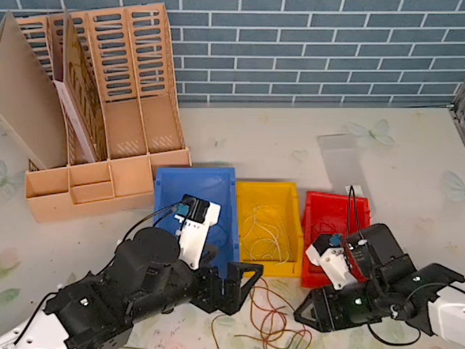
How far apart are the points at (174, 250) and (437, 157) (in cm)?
81.6
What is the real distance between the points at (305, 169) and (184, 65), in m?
0.37
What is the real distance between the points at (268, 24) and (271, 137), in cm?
26.1
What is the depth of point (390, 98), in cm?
127.2
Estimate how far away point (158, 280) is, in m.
0.57
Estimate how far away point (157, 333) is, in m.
0.88
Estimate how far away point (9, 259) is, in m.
0.97
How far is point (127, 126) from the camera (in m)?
1.20
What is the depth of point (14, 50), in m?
1.02
